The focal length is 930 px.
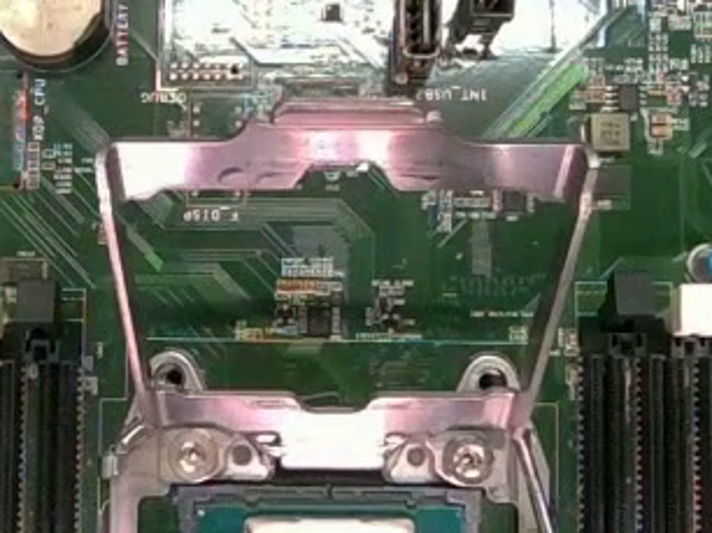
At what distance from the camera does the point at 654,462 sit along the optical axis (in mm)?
162

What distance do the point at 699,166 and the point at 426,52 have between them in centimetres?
5.4

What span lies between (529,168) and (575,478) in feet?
0.18

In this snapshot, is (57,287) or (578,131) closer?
(57,287)

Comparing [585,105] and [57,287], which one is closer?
[57,287]

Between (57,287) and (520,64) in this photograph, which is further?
(520,64)

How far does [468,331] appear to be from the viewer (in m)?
0.17

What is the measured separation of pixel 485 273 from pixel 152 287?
0.193ft

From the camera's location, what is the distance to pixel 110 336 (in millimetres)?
160

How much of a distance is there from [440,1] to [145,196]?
0.199 feet

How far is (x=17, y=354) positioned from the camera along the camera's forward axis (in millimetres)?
154

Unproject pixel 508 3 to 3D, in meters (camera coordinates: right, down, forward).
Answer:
(0.026, -0.045, 0.161)

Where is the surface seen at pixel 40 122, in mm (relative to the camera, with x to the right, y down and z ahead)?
(-57, -26, 162)

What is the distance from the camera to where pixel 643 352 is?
15.7cm

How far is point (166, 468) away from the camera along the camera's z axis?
154 mm

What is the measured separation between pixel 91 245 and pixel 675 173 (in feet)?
0.34

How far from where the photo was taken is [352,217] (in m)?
0.17

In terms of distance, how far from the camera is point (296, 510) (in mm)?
156

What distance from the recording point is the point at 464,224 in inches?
6.54

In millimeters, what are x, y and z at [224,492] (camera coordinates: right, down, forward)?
(-22, 38, 155)
